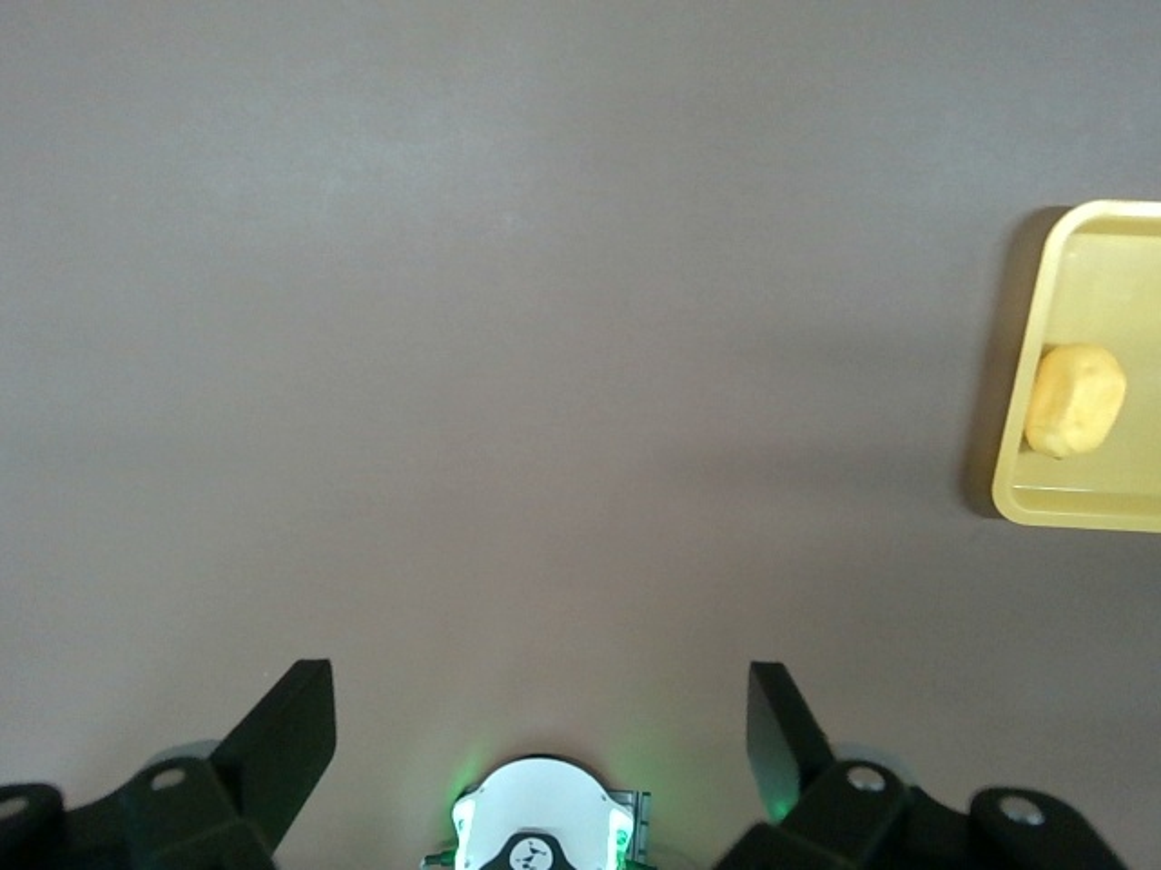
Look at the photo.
> Figure out the length of the yellow potato. (Unit: cm) A rough figure will do.
Best guess, 9 centimeters.
